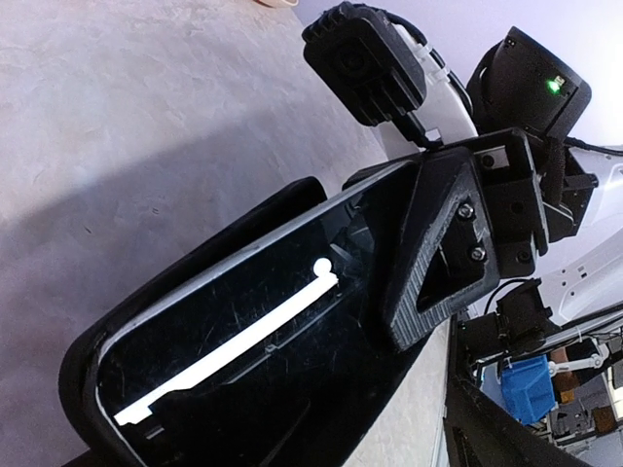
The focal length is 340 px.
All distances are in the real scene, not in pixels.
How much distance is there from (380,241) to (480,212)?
57 mm

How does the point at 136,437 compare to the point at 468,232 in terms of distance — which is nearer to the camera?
the point at 136,437

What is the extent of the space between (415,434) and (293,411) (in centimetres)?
25.3

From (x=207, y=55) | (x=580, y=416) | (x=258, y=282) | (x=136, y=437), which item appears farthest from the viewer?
(x=580, y=416)

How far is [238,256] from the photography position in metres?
0.073

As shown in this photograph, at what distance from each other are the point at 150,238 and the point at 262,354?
98 mm

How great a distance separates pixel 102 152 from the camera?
136 mm

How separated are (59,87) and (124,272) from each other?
9.7cm

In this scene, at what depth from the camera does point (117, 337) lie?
51 millimetres

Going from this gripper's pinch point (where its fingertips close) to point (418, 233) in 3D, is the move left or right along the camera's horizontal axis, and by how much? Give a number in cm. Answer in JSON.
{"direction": "right", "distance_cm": 3.5}

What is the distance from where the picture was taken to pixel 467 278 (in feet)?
0.459

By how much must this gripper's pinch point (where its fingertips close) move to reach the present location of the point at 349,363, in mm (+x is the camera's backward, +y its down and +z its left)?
(4, -15, -9)

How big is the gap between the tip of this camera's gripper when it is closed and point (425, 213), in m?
0.075

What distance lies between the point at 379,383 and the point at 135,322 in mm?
75

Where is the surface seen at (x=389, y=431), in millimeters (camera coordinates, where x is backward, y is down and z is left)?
(-234, 154, -60)

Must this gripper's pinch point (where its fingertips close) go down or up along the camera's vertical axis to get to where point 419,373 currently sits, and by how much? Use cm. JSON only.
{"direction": "down", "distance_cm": 9.0}

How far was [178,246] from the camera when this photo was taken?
6.08 inches

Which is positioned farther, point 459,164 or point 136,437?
point 459,164

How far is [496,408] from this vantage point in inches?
2.76

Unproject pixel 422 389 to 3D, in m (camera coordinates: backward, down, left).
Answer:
(-0.310, 0.156, -0.111)

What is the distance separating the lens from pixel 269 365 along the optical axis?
7.2 cm

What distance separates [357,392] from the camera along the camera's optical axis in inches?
3.57

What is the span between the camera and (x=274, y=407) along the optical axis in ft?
0.230

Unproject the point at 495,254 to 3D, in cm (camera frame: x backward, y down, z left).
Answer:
(-14.3, 0.9, -8.4)

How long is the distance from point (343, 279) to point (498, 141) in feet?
0.335

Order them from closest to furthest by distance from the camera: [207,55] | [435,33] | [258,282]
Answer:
[258,282]
[207,55]
[435,33]

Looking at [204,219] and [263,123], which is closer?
[204,219]
